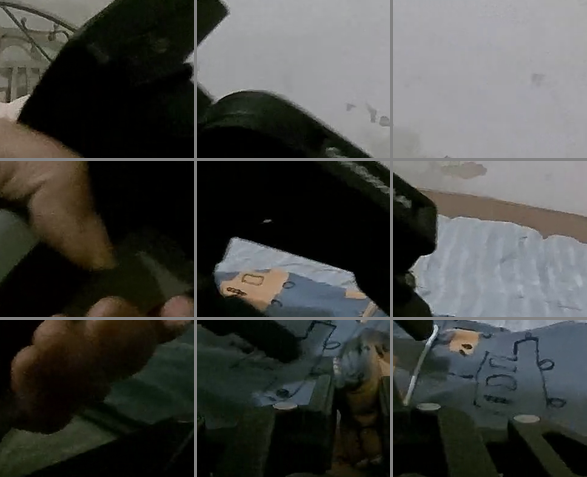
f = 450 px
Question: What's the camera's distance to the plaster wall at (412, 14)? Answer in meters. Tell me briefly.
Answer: 1.34 metres, roughly.

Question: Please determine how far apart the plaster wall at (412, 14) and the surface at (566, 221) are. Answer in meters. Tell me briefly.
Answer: Close to 0.83 metres.

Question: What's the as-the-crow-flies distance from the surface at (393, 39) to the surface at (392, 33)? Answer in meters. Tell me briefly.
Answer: Roughly 0.02 metres in a straight line.

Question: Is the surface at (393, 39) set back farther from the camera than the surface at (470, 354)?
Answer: Yes.

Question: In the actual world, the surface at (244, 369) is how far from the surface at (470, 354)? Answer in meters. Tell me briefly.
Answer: Around 0.13 metres.

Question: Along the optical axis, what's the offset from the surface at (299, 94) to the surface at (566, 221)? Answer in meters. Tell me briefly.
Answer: Around -0.49 metres, I think.

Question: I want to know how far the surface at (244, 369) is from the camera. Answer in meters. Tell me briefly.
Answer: 0.22 metres, roughly.

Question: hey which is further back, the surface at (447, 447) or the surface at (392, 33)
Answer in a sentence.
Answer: The surface at (392, 33) is more distant.

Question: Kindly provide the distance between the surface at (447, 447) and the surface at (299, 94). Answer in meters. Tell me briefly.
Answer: About 1.59 metres apart.

